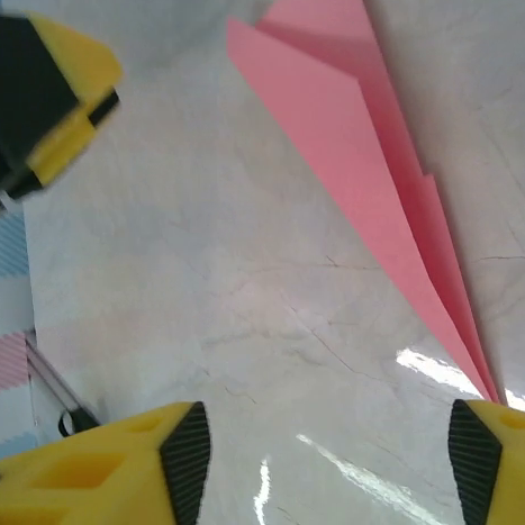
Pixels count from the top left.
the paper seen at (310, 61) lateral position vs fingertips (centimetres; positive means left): +0.7
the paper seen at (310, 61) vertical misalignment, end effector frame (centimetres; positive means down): -6.4
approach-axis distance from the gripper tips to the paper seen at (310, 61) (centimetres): 15.2
